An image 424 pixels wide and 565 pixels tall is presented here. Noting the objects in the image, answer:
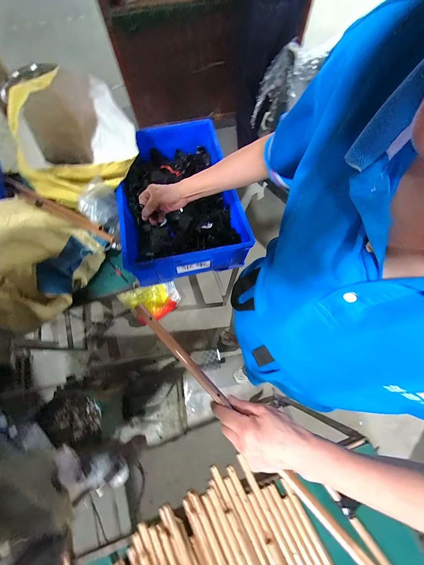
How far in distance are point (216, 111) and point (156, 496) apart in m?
2.394

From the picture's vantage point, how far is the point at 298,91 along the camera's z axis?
1049 mm

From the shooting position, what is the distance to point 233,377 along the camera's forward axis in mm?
1235

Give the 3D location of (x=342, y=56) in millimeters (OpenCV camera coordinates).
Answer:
(117, -203, 192)

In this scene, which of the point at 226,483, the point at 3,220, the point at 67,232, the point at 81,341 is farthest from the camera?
the point at 81,341

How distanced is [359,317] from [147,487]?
4.548 feet

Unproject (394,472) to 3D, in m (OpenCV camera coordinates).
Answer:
(0.216, 0.224, 0.252)

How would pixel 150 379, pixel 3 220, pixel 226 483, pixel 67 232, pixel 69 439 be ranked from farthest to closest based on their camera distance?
pixel 150 379, pixel 3 220, pixel 67 232, pixel 226 483, pixel 69 439

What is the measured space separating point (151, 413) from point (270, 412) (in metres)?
0.988

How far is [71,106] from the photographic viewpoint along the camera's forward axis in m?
0.581

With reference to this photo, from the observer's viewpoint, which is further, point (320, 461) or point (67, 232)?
point (67, 232)

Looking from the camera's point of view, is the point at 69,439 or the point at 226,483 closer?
the point at 69,439

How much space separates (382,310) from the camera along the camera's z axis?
7.12 inches

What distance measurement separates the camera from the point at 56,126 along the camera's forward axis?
0.649 m

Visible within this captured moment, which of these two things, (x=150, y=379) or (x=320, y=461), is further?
(x=150, y=379)

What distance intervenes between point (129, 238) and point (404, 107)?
66.5 centimetres

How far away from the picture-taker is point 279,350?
30.7cm

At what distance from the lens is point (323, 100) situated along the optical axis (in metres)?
0.215

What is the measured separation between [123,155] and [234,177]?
0.502 m

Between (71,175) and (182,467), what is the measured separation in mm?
1413

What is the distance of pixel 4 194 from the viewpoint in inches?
28.70

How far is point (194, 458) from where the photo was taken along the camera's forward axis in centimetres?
117.7

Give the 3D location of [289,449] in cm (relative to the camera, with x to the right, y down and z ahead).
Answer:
(10.3, 22.0, 28.2)
